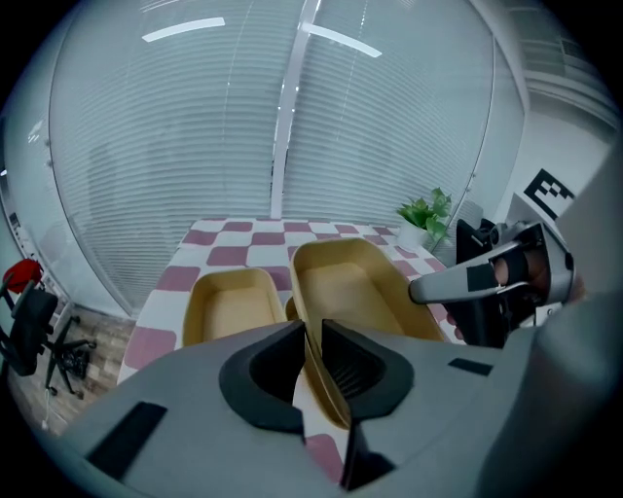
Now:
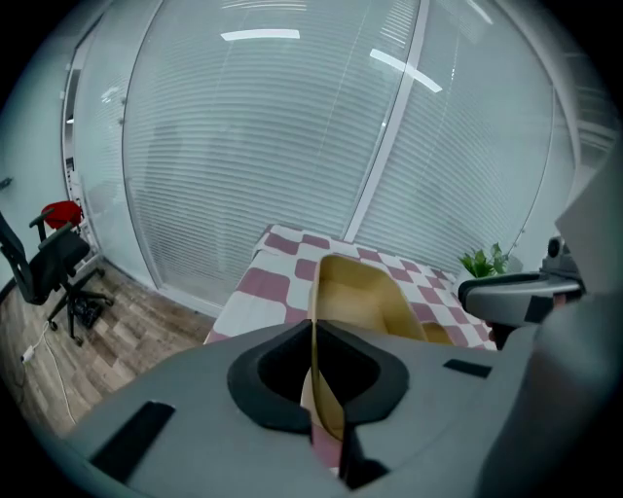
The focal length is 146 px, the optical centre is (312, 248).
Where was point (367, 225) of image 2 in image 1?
[292, 197]
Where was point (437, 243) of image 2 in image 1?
[375, 201]
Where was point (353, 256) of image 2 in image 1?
[277, 231]
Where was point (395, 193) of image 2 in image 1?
[312, 158]
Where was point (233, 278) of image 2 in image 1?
hidden
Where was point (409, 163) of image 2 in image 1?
[319, 125]
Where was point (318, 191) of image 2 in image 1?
[231, 175]
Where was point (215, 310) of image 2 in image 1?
hidden
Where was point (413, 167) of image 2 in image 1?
[325, 128]
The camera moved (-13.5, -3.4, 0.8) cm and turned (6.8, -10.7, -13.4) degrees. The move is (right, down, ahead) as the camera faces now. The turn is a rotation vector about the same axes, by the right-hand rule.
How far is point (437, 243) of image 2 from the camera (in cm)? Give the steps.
Same point in image 1: (375, 201)
Lens distortion: too large to triangulate
Depth by eye ≈ 51.3 cm
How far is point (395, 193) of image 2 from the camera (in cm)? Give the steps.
Same point in image 1: (312, 158)
Lens distortion: too large to triangulate
Depth by eye ≈ 43.3 cm
